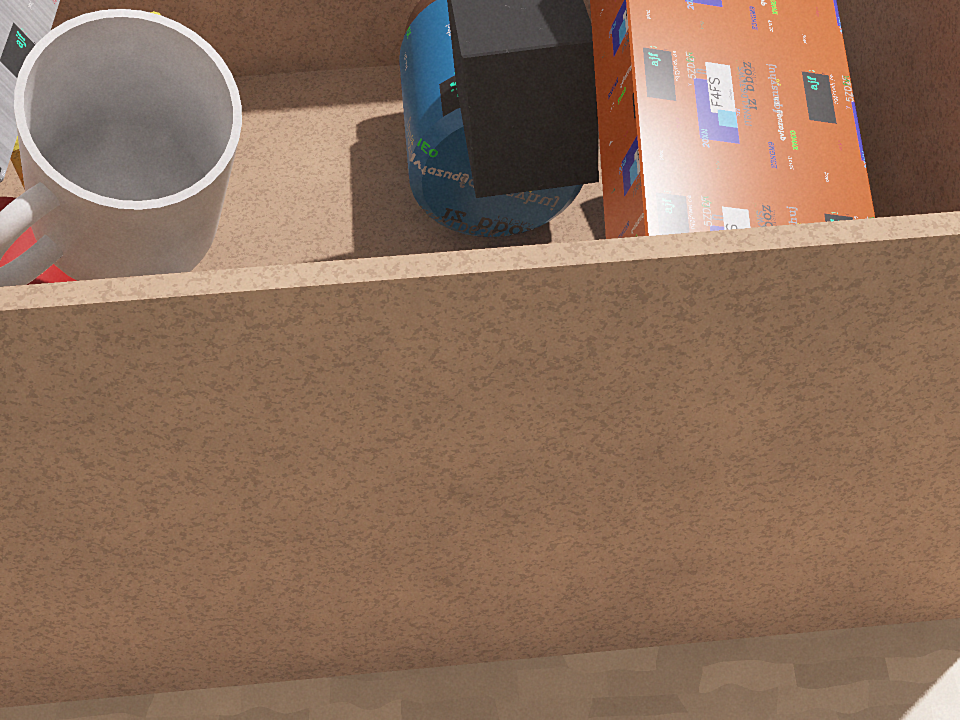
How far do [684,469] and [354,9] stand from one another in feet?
1.354

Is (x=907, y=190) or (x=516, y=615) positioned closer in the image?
(x=516, y=615)

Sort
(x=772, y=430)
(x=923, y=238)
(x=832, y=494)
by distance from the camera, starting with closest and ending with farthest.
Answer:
(x=923, y=238) < (x=772, y=430) < (x=832, y=494)

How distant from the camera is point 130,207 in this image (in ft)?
1.348

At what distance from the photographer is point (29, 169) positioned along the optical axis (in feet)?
1.383

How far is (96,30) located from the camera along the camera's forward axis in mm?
432

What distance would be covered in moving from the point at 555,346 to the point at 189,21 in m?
0.445

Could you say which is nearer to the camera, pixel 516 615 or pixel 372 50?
pixel 516 615

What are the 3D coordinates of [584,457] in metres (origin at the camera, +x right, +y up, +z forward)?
(0.033, -0.031, 0.395)

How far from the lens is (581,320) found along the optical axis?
13.62 inches

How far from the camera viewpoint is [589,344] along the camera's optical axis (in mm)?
354

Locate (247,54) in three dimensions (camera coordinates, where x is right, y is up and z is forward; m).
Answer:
(-0.136, 0.179, 0.731)

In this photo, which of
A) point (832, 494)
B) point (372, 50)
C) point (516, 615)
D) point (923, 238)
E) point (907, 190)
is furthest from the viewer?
point (372, 50)

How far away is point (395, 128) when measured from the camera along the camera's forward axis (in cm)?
70.7

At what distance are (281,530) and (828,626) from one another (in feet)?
0.749

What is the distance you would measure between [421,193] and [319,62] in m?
0.170

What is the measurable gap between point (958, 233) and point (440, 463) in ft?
0.543

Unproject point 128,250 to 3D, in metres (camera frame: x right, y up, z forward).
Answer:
(-0.126, 0.039, 0.447)

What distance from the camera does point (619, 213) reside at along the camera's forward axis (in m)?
0.427

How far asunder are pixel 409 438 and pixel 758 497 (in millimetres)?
125

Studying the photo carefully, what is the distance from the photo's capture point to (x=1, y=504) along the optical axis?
1.266 ft

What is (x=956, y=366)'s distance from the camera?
1.238 feet

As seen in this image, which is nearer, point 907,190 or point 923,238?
point 923,238
